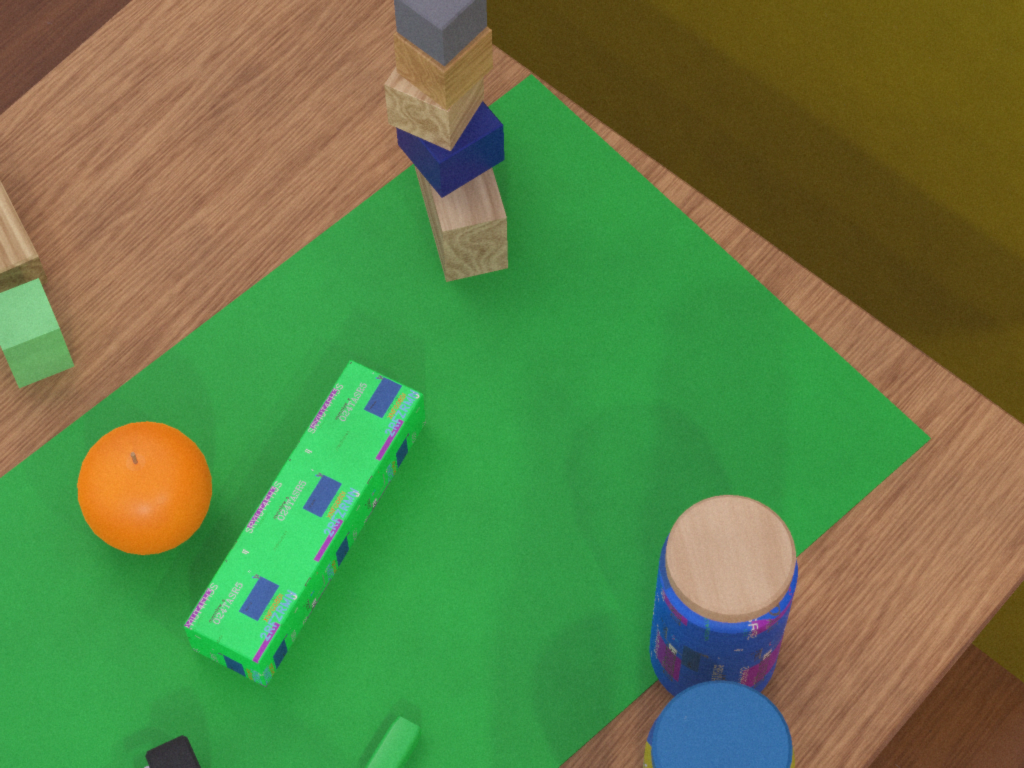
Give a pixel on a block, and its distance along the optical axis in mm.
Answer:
(31, 334), 1296 mm

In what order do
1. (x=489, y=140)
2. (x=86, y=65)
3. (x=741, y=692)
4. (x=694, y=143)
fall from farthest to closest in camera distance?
(x=694, y=143), (x=86, y=65), (x=489, y=140), (x=741, y=692)

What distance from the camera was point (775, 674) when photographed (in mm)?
1251

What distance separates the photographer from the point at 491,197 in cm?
131.8

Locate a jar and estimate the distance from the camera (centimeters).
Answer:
[722, 595], 112.0 centimeters

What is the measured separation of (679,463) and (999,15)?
326mm

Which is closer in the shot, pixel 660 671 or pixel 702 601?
pixel 702 601

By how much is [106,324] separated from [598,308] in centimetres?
28.4

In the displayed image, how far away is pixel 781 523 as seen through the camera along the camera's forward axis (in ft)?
3.729

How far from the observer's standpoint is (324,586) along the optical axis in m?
1.269

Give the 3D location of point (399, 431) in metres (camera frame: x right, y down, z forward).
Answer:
(-0.061, 0.026, 1.275)

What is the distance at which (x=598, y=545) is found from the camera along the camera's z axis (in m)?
1.284

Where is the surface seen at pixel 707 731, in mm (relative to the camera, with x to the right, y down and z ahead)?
(90, 160, 1079)

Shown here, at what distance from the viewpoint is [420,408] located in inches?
50.95

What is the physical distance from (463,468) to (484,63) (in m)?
0.225

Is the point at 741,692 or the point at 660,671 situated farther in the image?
the point at 660,671

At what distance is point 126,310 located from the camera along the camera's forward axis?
135.5 cm

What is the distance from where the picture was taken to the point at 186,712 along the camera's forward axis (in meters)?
1.243

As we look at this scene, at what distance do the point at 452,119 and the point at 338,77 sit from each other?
18.3cm
